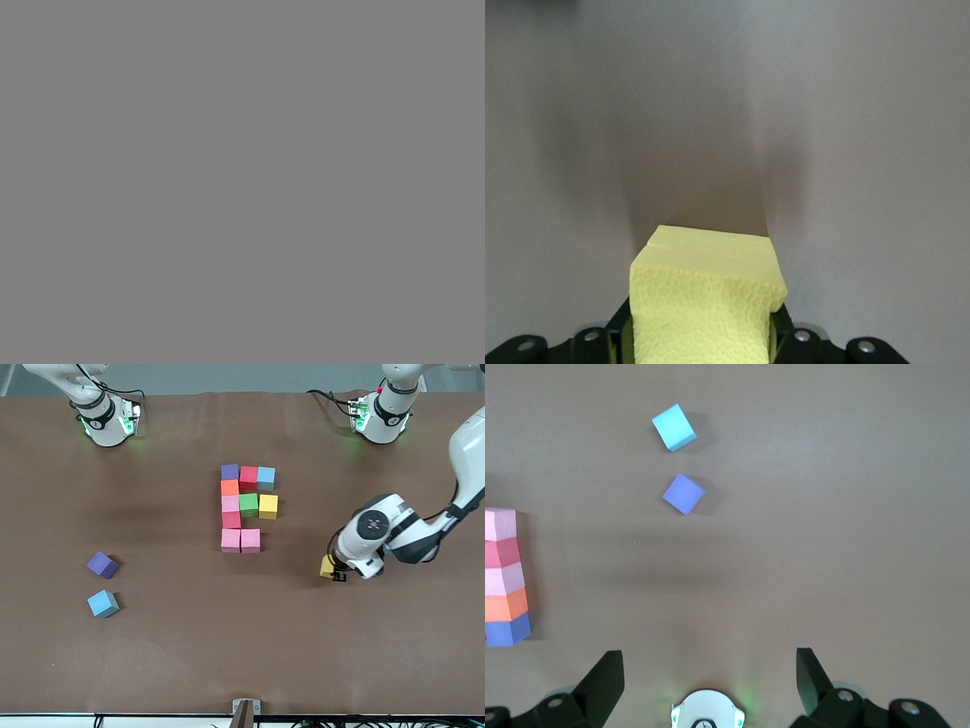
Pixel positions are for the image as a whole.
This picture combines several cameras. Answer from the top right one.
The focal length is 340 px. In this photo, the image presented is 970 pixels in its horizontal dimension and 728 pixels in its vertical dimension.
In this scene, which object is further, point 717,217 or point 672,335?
point 717,217

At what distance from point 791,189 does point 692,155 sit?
56 mm

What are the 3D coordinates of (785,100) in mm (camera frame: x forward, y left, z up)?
(176, -30, 42)

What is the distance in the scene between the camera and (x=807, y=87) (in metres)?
0.175

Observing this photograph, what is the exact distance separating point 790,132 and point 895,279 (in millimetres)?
99

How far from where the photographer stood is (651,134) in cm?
18.2

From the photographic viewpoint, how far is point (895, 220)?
0.595 feet

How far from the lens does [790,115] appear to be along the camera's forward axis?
17.7 centimetres

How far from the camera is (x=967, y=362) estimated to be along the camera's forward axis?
0.622 ft

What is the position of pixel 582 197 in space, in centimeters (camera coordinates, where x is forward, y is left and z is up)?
(18.8, 8.0, -0.9)

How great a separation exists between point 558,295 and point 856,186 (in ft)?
0.589

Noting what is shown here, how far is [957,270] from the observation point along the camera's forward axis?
0.601 ft

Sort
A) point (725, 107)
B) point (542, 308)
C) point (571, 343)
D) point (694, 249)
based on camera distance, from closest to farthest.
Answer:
point (571, 343), point (694, 249), point (725, 107), point (542, 308)

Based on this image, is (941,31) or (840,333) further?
(840,333)

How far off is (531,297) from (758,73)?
181 millimetres

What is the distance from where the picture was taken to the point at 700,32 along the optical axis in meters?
0.174

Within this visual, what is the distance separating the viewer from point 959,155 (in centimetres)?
17.6

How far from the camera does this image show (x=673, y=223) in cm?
18.7

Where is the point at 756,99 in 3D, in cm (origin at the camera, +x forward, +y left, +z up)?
(17.7, -1.5, 4.3)

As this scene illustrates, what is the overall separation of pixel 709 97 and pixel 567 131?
0.079m

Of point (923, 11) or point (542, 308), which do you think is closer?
point (923, 11)

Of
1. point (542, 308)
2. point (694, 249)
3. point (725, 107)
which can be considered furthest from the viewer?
point (542, 308)

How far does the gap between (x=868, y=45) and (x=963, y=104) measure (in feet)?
0.187
